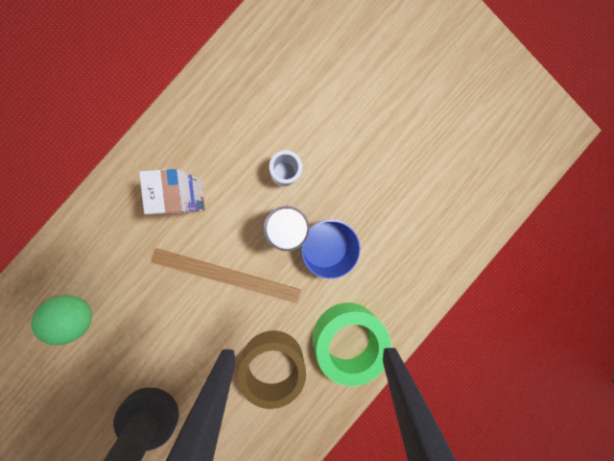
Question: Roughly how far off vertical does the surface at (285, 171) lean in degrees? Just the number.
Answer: 90

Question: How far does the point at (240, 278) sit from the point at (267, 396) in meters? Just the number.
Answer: 0.181

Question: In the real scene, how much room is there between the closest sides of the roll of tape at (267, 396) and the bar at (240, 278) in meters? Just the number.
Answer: 0.052

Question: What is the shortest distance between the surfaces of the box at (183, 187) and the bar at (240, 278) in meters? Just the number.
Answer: 0.060

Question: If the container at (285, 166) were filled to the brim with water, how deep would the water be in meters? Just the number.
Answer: 0.071

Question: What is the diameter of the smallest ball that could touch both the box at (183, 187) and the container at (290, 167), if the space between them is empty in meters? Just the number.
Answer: 0.103

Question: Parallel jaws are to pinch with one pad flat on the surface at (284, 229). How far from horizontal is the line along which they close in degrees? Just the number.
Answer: 90

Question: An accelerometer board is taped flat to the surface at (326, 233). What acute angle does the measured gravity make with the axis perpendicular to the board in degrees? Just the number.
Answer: 0

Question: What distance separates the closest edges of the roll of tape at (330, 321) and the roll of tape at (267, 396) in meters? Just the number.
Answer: 0.020

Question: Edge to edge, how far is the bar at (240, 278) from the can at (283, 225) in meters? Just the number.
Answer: 0.065

